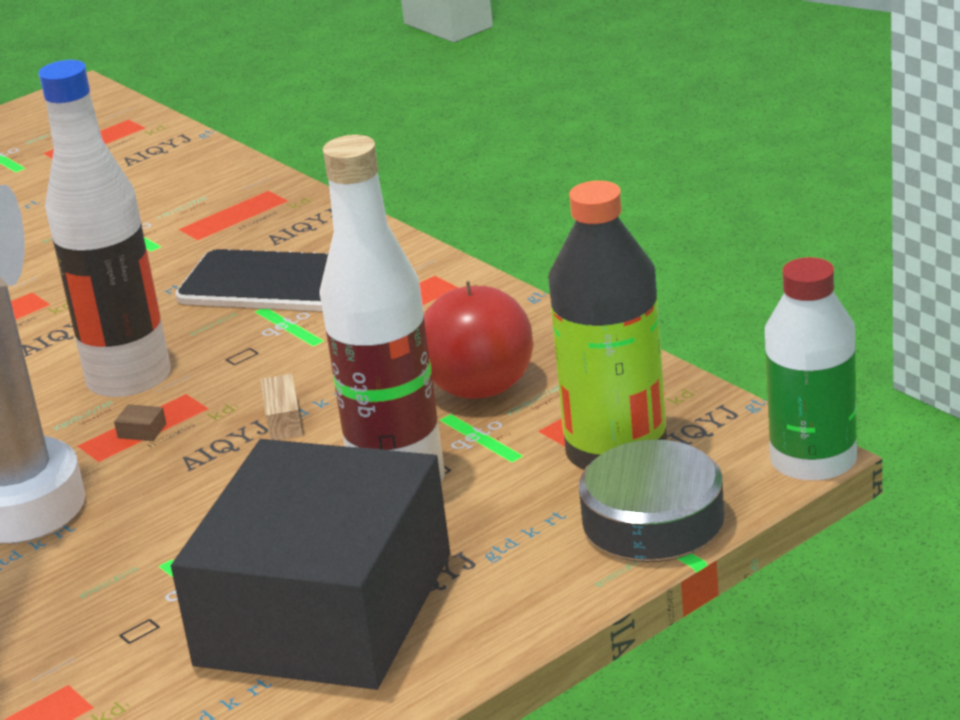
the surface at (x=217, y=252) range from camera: 1.64 metres
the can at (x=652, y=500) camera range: 1.25 metres
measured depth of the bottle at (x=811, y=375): 1.28 metres
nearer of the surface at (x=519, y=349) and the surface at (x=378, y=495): the surface at (x=378, y=495)
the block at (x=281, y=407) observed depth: 1.41 metres
